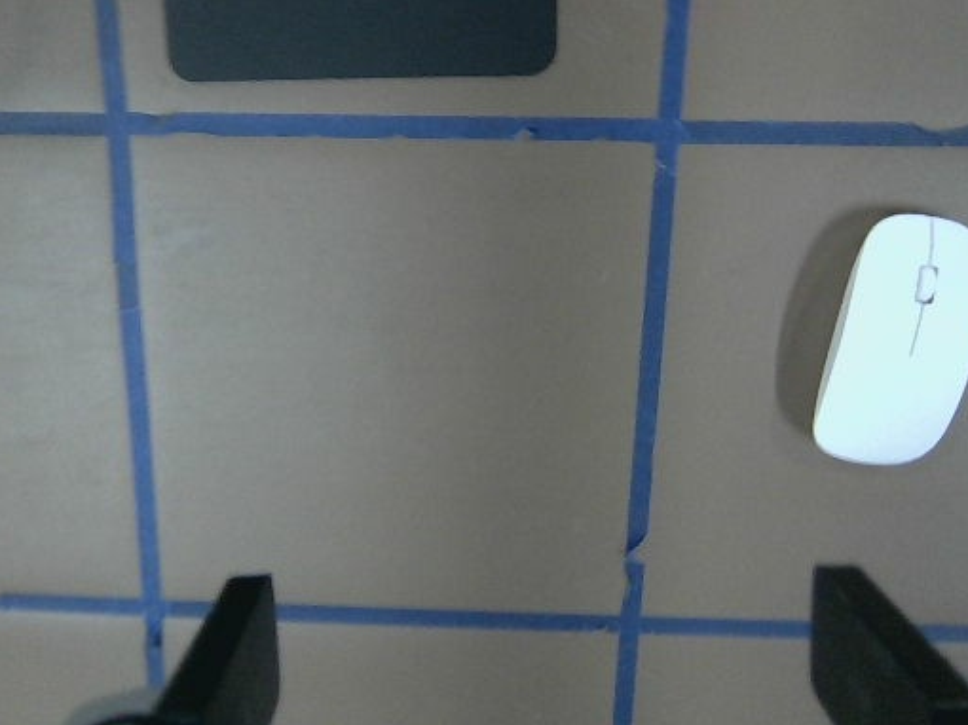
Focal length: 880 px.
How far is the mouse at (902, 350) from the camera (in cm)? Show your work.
Real size ≈ 11.2 cm
Edges: (870, 464), (940, 219)
Size in pixels = √((940 - 870)² + (464 - 219)²) = 255 px
Distance = focal length · real size / size in pixels = 880 · 11.2 / 255 = 38.7 cm
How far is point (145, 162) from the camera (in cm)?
38.8
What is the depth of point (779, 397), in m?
0.403
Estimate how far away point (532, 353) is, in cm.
40.3
